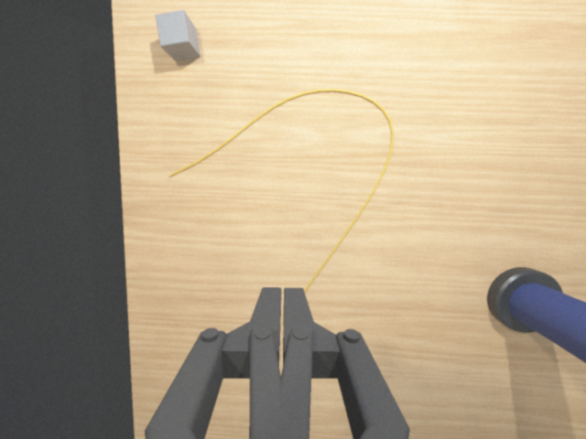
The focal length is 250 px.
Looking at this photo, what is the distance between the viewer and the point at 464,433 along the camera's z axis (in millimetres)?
392

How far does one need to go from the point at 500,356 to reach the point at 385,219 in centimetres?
27.0

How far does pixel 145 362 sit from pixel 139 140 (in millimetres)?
346

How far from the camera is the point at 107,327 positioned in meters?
1.295

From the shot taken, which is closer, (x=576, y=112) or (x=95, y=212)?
(x=576, y=112)

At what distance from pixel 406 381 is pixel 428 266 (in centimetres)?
18.4

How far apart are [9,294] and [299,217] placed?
1788mm

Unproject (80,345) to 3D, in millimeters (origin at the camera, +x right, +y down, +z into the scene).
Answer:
(-1111, 657, 1314)

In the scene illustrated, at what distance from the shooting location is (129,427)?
53.45 inches

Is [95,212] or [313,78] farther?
[95,212]

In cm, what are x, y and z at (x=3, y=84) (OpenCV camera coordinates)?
(-135.3, -63.1, 117.6)

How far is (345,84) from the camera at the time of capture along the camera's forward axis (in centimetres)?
34.1

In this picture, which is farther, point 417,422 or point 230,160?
point 417,422

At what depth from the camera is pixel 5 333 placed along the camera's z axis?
4.351 ft

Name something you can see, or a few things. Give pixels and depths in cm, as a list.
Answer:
- block (178, 35): 30.9 cm

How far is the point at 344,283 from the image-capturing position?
0.373m

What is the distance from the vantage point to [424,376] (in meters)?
0.384

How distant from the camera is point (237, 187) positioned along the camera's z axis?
364 mm
